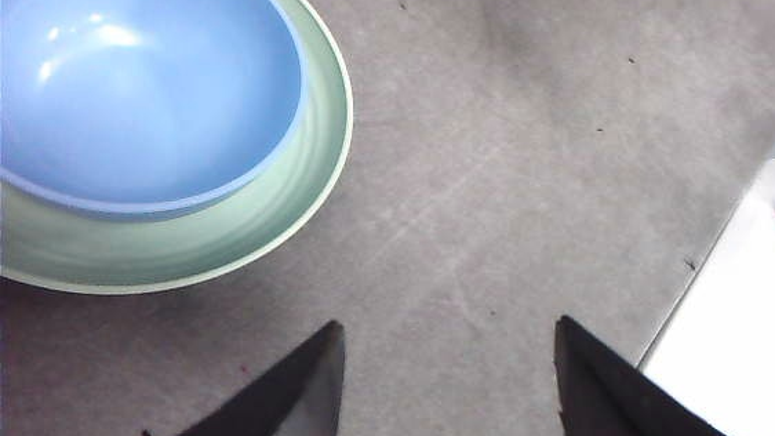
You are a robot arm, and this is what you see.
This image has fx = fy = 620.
Is the robot hand farther left than the green plate located at x=59, y=249? (Y/N) -> N
From the camera's view, does the blue bowl located at x=155, y=88 sit left or right of the gripper? -> left
In image coordinates, must the blue bowl located at x=155, y=88 move up or down to reach the green plate located at x=59, y=249? -> down
Picture the gripper moving 7cm forward the way it points: would its fingertips end up short of the green plate located at x=59, y=249? (Y/N) -> Y
